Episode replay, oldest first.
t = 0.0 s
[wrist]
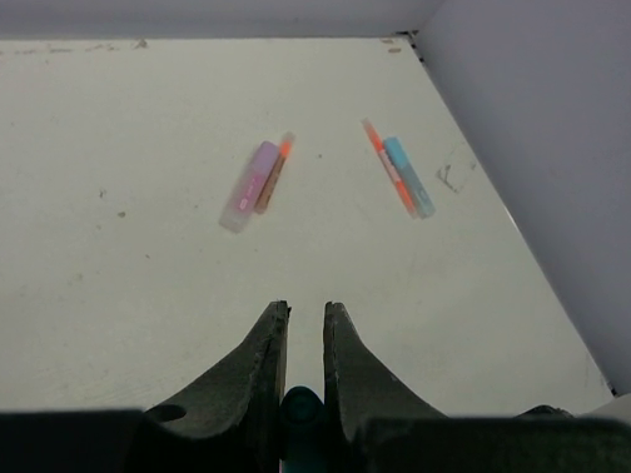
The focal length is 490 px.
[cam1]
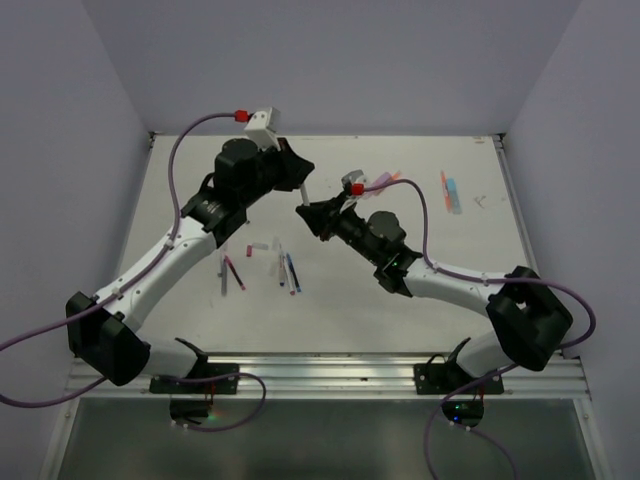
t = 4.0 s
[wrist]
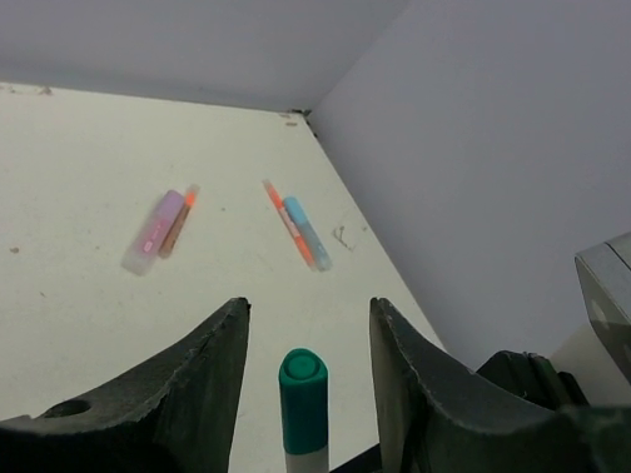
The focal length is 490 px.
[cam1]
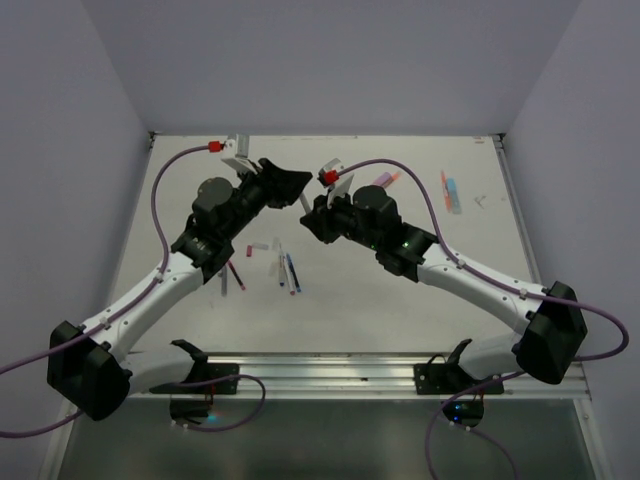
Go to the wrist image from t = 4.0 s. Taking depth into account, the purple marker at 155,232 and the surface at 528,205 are 0.522 m apart.
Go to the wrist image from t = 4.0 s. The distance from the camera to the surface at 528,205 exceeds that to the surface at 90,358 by 0.280 m.
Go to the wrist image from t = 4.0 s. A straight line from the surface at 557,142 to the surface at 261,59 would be 0.452 m long.
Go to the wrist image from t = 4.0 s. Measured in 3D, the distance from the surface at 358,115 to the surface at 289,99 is 0.128 m.
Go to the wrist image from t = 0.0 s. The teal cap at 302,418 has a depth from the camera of 0.121 m.
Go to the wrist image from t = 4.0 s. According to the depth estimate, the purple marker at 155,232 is 0.532 m from the camera.
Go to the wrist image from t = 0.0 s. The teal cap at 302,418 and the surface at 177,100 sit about 0.489 m from each other.
